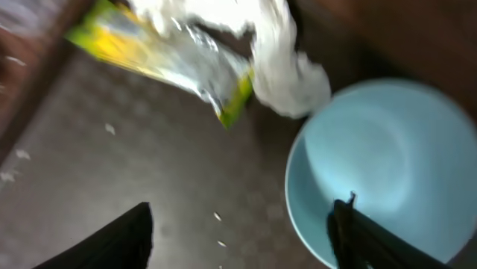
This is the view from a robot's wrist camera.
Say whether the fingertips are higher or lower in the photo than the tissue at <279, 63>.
Lower.
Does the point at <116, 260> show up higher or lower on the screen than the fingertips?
Lower.
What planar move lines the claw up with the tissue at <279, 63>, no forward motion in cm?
Right: 2.9 cm and up: 4.5 cm.
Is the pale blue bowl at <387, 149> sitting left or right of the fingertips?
Right.
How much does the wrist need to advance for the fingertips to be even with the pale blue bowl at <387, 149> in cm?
9.4 cm.
